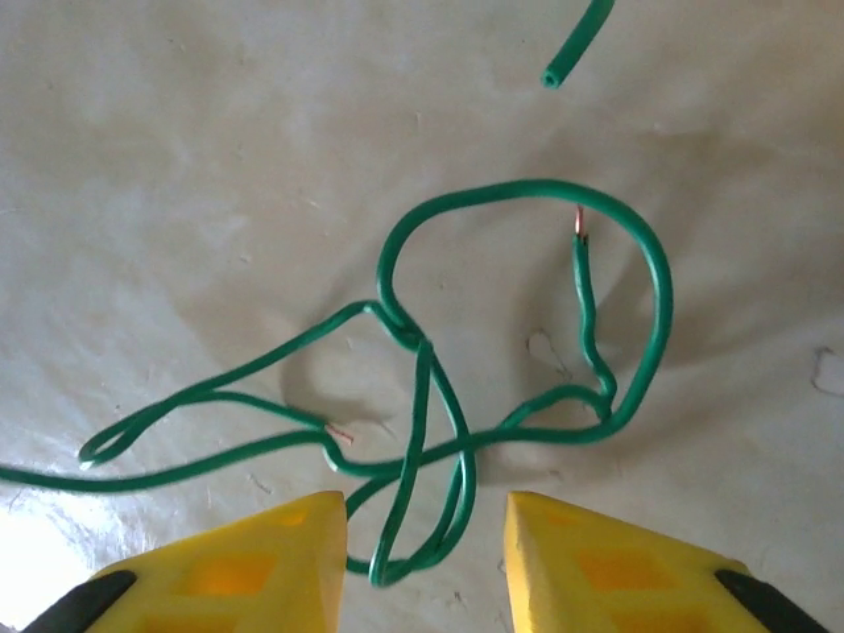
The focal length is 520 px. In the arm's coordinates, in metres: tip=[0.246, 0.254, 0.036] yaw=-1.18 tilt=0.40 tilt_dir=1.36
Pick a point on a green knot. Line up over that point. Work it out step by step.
Green knot: pixel (423, 346)
Where the gripper would land: (461, 457)
Gap right in the image ≈ -0.009 m
Gap up in the image ≈ 0.024 m
Image right, in the arm's axes = (cos(yaw), sin(yaw)) = (cos(-1.18), sin(-1.18)) = (0.381, -0.925)
Image up, in the arm's axes = (-sin(yaw), cos(yaw)) = (0.925, 0.381)
Move = gap right · image right + gap up · image up = -0.009 · (0.381, -0.925) + 0.024 · (0.925, 0.381) = (0.019, 0.017) m
Goal = tip + move = (0.246, 0.254) + (0.019, 0.017) = (0.265, 0.271) m
Length of the move = √(0.019² + 0.017²) = 0.025 m
Lined up before moving (within 0.02 m)? 0.025 ≥ 0.02, so no
